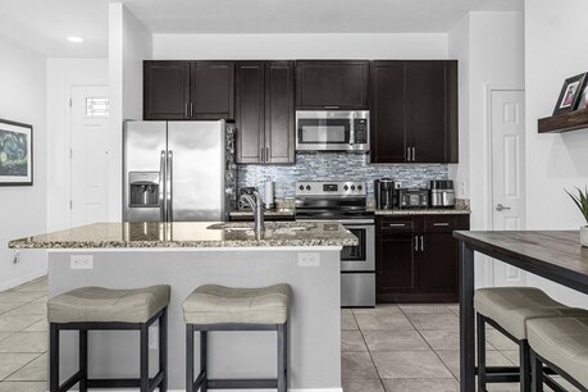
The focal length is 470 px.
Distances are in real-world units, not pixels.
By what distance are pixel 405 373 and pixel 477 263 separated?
1960 millimetres

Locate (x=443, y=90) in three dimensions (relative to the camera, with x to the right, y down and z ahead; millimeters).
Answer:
(1583, -1115, 4918)

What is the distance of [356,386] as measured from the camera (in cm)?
278

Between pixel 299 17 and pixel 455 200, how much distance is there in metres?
2.48

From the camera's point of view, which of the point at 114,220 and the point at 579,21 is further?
the point at 114,220

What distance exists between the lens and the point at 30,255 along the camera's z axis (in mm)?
5826

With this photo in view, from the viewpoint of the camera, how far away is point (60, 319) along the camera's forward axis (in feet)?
7.20

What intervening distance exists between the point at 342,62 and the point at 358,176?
124cm

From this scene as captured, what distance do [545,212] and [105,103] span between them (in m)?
5.27

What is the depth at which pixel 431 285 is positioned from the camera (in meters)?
4.67

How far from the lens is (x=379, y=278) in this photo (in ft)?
15.4

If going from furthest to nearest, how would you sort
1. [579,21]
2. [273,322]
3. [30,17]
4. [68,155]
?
[68,155] → [30,17] → [579,21] → [273,322]

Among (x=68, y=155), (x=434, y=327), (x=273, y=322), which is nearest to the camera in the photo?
(x=273, y=322)

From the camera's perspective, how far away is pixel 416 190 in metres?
4.99

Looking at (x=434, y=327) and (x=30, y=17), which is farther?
(x=30, y=17)

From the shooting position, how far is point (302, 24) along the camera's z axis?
4866 millimetres

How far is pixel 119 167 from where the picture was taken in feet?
14.3

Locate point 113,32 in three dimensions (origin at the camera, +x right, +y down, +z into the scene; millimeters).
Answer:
(-1651, -1497, 4359)

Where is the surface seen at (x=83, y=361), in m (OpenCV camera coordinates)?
(-1.10, 0.87, 2.53)

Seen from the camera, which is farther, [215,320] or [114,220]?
[114,220]

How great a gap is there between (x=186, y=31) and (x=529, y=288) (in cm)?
423

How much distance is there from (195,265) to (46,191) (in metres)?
4.46

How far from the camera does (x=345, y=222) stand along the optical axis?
458 centimetres
